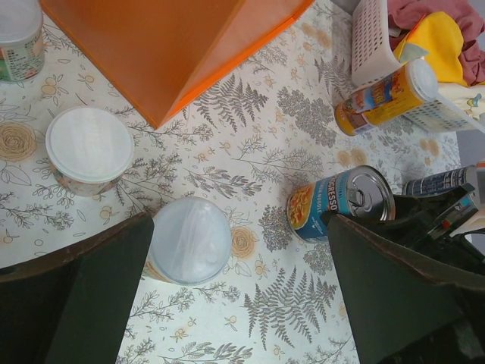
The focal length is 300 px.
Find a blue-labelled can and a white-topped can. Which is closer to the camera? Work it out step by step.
Blue-labelled can: at (359, 192), depth ≈ 34.1 cm
White-topped can: at (89, 145), depth ≈ 23.7 cm
Comparison: 23.7 < 34.1
Closer to the camera: white-topped can
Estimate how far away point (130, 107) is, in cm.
33.8
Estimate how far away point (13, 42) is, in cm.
23.7
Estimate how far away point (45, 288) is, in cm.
7.3
